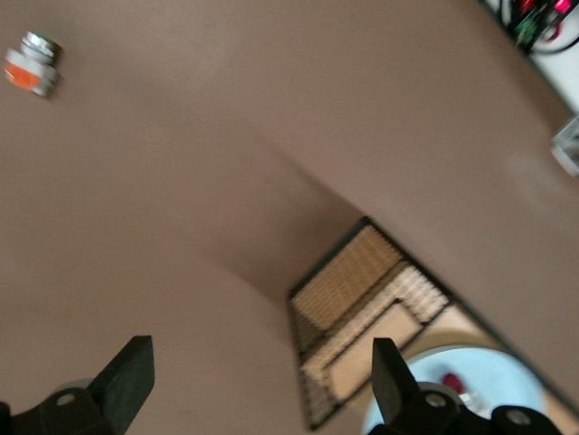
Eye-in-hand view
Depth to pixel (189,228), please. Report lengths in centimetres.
~50.1 centimetres.
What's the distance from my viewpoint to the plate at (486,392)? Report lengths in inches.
~15.5 inches.
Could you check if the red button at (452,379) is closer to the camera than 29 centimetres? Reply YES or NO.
NO.
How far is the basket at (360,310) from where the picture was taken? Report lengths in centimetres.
~36.4 centimetres.
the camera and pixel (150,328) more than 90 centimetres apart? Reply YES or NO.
NO.
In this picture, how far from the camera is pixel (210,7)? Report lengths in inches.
~17.3 inches.
